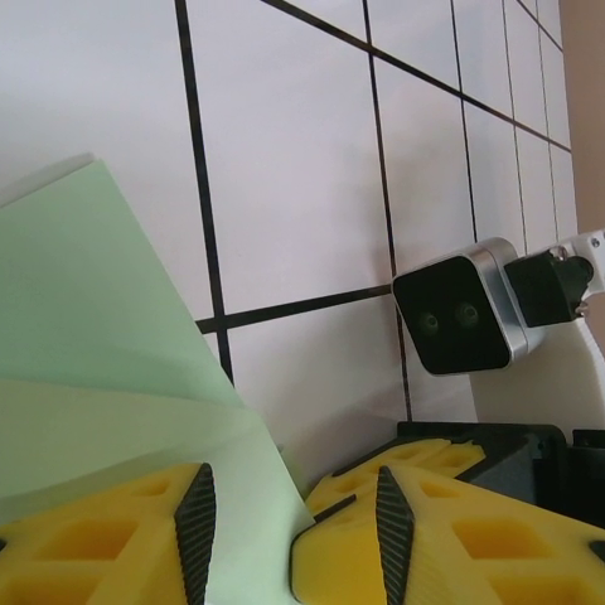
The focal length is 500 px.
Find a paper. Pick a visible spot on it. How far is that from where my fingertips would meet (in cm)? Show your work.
Where the fingertips would meet: at (296, 487), depth ≈ 9.4 cm
Paper: at (52, 289), depth ≈ 10.3 cm
Forward = object depth - fingertip depth = 10.3 - 9.4 = 0.9 cm
Right of the fingertips ≈ -5.0 cm
Down from the fingertips ≈ -3.8 cm
Total distance = sqrt(forward^2 + right^2 + down^2) = sqrt(0.9^2 + (-5.0)^2 + (-3.8)^2) = 6.3 cm
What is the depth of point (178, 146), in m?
0.130
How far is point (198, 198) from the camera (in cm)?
13.4
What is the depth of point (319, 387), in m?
0.169
